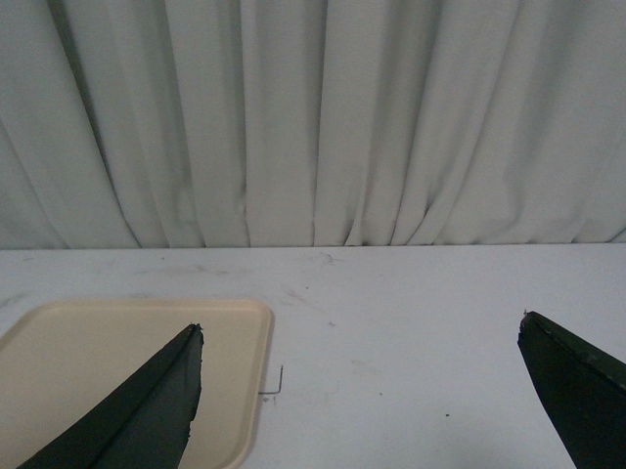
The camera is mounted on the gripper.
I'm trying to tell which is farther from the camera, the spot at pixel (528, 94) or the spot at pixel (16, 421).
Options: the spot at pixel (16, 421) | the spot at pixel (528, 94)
the spot at pixel (528, 94)
